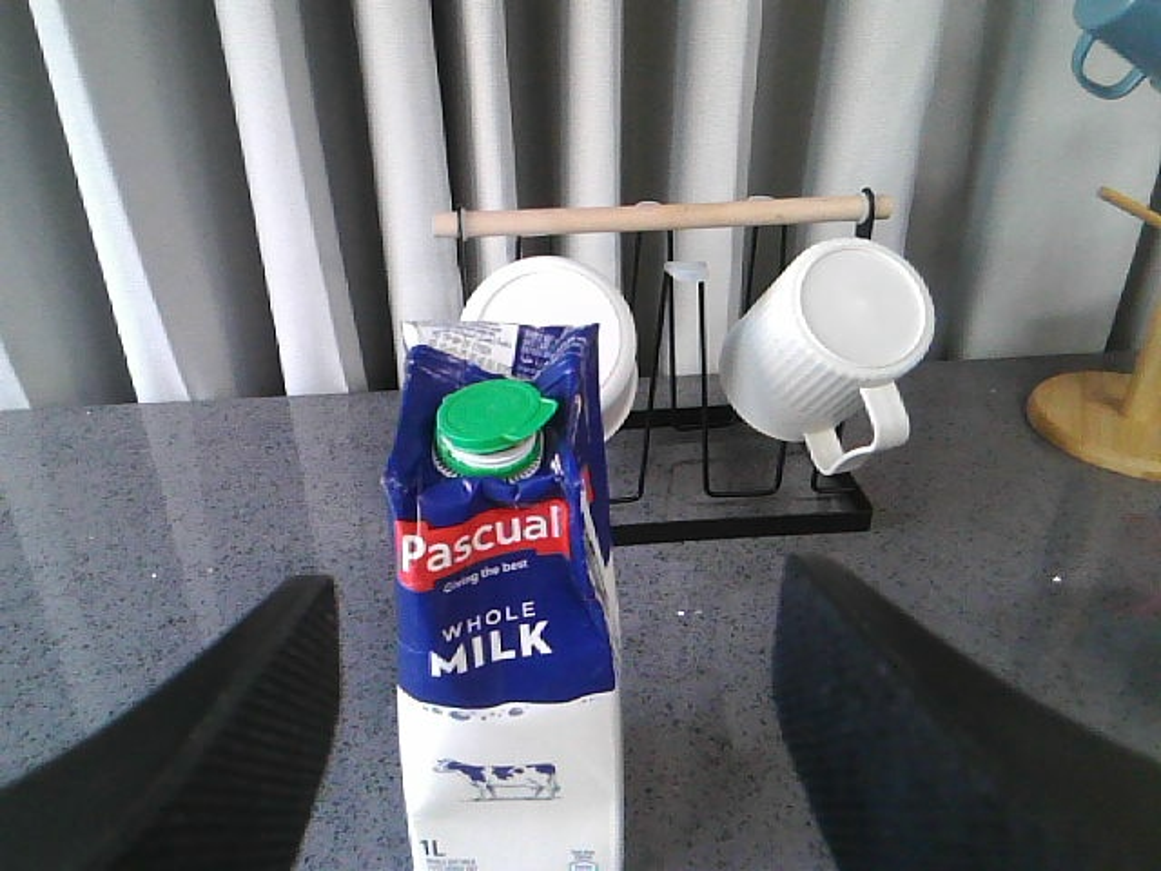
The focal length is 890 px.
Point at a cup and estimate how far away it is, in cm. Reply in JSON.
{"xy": [844, 322], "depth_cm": 42.2}
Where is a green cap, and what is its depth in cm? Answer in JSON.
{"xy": [490, 416], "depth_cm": 24.5}
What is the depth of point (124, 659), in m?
0.430
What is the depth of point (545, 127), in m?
0.607
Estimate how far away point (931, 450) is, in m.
0.587
